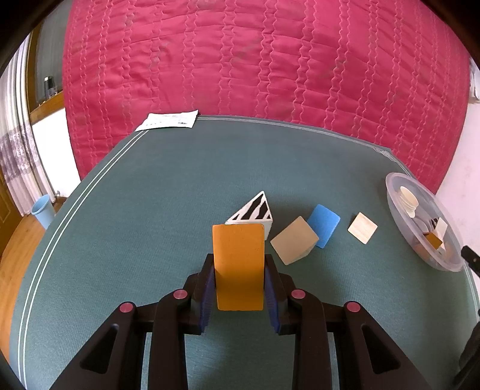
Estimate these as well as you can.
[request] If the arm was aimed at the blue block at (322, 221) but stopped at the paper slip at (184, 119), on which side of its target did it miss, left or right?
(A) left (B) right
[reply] A
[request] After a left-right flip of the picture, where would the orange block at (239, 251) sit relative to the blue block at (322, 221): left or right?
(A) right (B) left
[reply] A
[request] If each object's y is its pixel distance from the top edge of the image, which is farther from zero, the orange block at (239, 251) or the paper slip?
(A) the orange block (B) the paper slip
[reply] A
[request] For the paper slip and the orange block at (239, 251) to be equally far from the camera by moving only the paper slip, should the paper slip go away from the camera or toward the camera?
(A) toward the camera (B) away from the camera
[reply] A
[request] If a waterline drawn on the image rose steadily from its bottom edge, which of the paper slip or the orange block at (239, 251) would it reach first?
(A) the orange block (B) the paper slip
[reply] A
